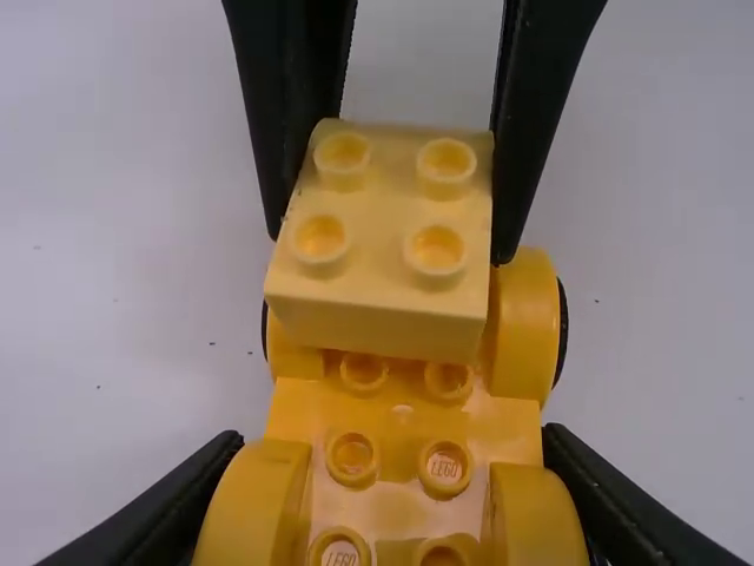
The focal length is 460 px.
Input: In the wrist view, how should the gripper be shifted to sit in line with the pale yellow block located at (378, 271)? Tell me briefly.
Output: 0.002 metres to the left and 0.045 metres up.
